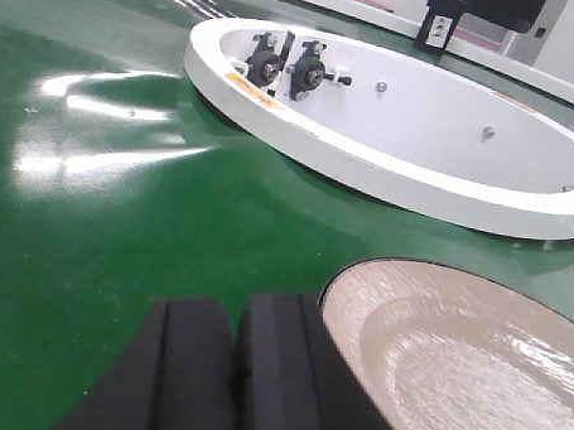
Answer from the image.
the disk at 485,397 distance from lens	36.2 cm
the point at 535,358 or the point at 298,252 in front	The point at 535,358
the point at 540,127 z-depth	101.1 cm
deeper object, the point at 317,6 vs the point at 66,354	The point at 317,6
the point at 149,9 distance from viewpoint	95.9 cm
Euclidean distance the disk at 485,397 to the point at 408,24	133.4 cm
